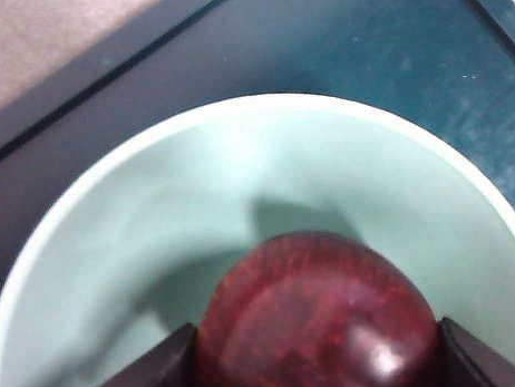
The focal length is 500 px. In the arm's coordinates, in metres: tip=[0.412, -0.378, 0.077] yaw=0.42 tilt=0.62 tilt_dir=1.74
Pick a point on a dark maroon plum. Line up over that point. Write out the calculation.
Dark maroon plum: pixel (317, 357)
Spot straight below the gripper: (323, 335)
Offset right in the picture ≈ -0.007 m
Offset up in the picture ≈ -0.005 m
Picture right, in the arm's axes = (cos(yaw), sin(yaw)) = (cos(0.42), sin(0.42)) = (0.913, 0.408)
Picture up, in the arm's axes = (-sin(yaw), cos(yaw)) = (-0.408, 0.913)
Move = offset right × picture right + offset up × picture up = -0.007 × (0.913, 0.408) + (-0.005) × (-0.408, 0.913) = (-0.004, -0.007) m
Target = tip + move = (0.412, -0.378) + (-0.004, -0.007) = (0.408, -0.385) m
Distance to move = √((-0.004)² + (-0.007)²) = 0.008 m
Lined up before moving (within 0.02 m)? 0.008 < 0.02, so yes
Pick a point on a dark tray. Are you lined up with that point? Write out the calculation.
Dark tray: pixel (401, 36)
Spot straight below the gripper: (323, 335)
Offset right in the picture ≈ 0.036 m
Offset up in the picture ≈ 0.107 m
Picture right, in the arm's axes = (cos(yaw), sin(yaw)) = (cos(0.42), sin(0.42)) = (0.913, 0.408)
Picture up, in the arm's axes = (-sin(yaw), cos(yaw)) = (-0.408, 0.913)
Move = offset right × picture right + offset up × picture up = 0.036 × (0.913, 0.408) + 0.107 × (-0.408, 0.913) = (-0.011, 0.112) m
Target = tip + move = (0.412, -0.378) + (-0.011, 0.112) = (0.401, -0.266) m
Distance to move = √((-0.011)² + 0.112²) = 0.113 m
Lined up (within 0.02 m)? 0.113 ≥ 0.02, so no
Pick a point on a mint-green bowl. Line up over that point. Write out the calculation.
Mint-green bowl: pixel (289, 157)
Spot straight below the gripper: (323, 335)
Offset right in the picture ≈ -0.009 m
Offset up in the picture ≈ 0.047 m
Picture right, in the arm's axes = (cos(yaw), sin(yaw)) = (cos(0.42), sin(0.42)) = (0.913, 0.408)
Picture up, in the arm's axes = (-sin(yaw), cos(yaw)) = (-0.408, 0.913)
Move = offset right × picture right + offset up × picture up = -0.009 × (0.913, 0.408) + 0.047 × (-0.408, 0.913) = (-0.027, 0.039) m
Target = tip + move = (0.412, -0.378) + (-0.027, 0.039) = (0.385, -0.339) m
Distance to move = √((-0.027)² + 0.039²) = 0.047 m
Lined up before moving (within 0.02 m)? 0.047 ≥ 0.02, so no
